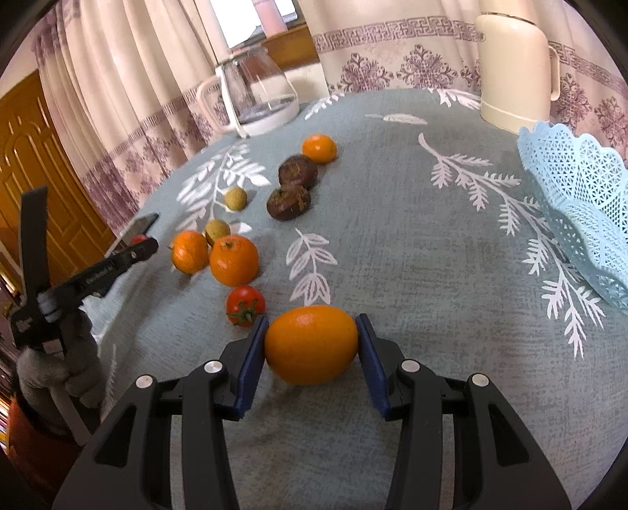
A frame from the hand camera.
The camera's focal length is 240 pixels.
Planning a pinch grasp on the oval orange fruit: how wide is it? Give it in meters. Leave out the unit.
0.042
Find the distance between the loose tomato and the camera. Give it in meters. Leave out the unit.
0.141
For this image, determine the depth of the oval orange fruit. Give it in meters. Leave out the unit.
0.095
